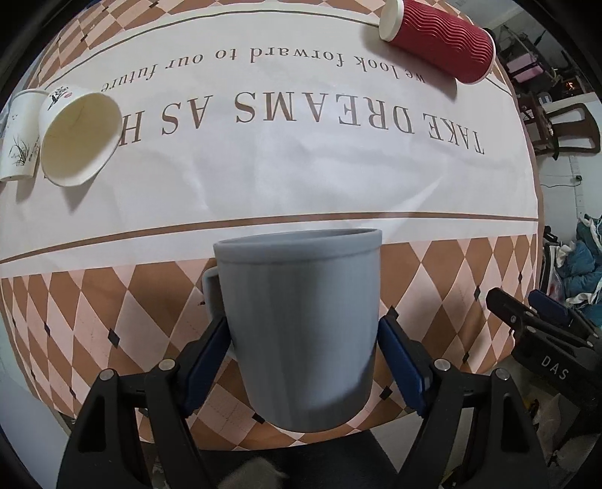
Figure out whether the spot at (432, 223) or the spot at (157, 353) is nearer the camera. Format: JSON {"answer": "spot at (157, 353)"}
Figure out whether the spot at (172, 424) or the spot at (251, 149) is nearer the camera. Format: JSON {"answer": "spot at (172, 424)"}
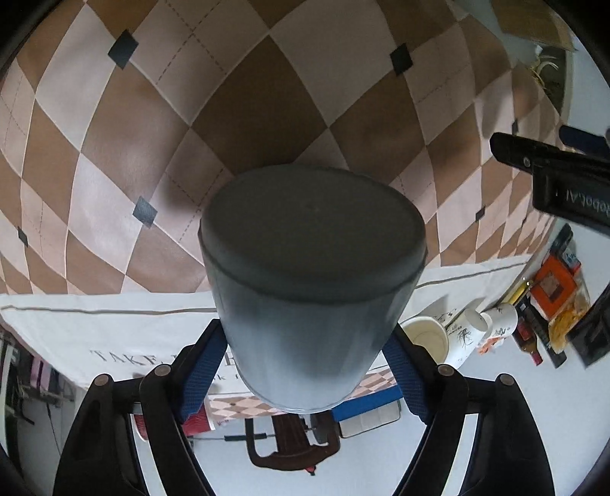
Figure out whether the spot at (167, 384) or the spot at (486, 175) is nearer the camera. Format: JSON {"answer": "spot at (167, 384)"}
